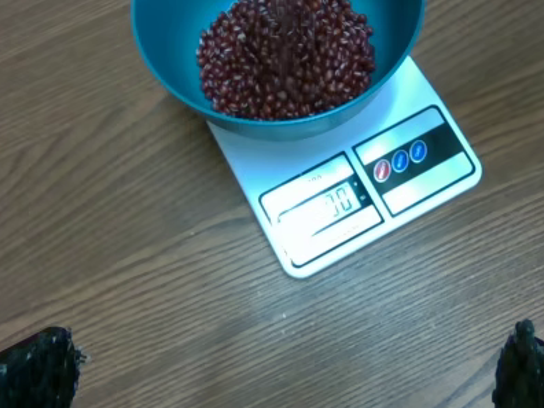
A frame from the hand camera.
- So how far away from us is the scale @ (404,166) in this picture? Round it.
- 30 cm
- In the actual world, the scale @ (404,166) is how far from point (415,197)? Round it.
- 2 cm
- Of point (105,55) and point (419,243), which one is farther from the camera?
- point (105,55)
- Estimate depth: point (371,32). Round it.
- 30 cm
